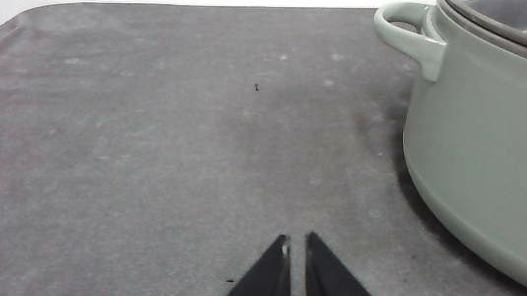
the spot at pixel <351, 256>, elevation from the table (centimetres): 0.0
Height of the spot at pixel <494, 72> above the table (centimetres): 12.3
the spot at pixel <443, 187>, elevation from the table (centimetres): 4.5
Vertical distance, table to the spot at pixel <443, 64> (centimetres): 11.0
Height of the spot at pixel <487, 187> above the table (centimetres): 6.5
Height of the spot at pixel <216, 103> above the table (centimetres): 0.0
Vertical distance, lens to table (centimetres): 21.1
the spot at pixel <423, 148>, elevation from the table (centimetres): 5.3
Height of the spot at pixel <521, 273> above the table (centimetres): 2.5
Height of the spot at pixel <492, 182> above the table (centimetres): 6.9
